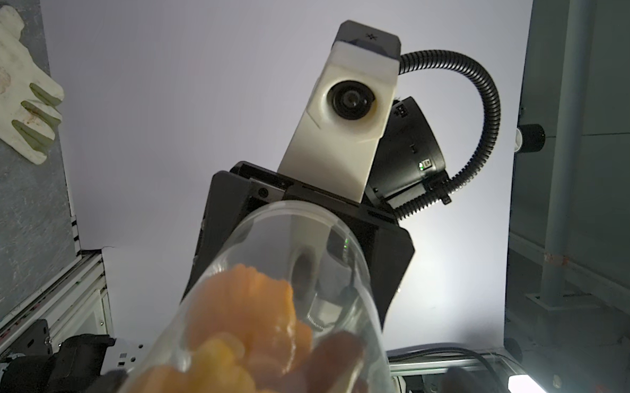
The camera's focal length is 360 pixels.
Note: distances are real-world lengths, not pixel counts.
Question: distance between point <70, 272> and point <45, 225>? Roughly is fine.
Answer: approximately 0.12 meters

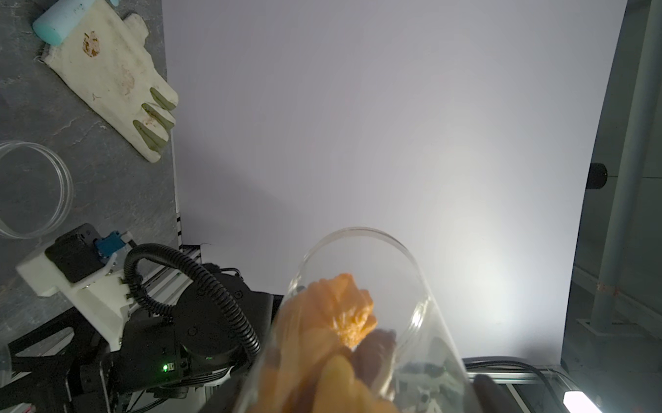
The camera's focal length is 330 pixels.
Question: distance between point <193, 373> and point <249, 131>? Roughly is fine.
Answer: approximately 0.56 meters

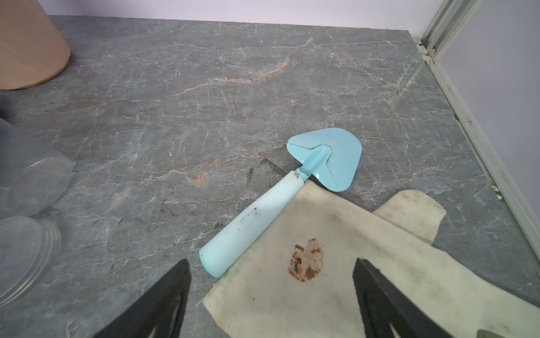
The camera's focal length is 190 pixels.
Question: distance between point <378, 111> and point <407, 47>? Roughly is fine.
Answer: approximately 0.17 meters

